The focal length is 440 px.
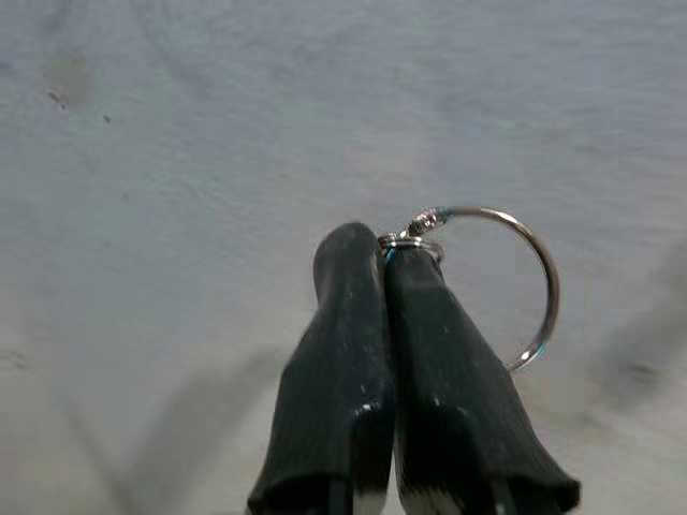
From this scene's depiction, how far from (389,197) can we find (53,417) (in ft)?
0.98

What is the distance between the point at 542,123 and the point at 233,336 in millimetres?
147

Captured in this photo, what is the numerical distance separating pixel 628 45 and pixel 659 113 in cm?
1.7

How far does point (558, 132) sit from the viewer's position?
0.11 metres

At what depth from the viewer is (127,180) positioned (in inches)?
7.09

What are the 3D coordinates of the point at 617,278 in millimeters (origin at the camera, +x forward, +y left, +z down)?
(118, -76, 7)

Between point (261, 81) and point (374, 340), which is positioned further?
point (261, 81)

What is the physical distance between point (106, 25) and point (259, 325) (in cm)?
12.6

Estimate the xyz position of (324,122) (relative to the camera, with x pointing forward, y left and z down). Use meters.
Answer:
(0.136, 0.006, -0.041)

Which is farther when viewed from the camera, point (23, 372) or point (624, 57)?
point (23, 372)

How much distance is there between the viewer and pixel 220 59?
14.2 centimetres

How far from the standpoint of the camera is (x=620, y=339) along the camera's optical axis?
0.408ft

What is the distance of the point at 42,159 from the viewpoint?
0.20 metres

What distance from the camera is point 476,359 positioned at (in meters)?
0.06

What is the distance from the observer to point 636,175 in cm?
10.8

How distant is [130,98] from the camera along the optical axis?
0.16m
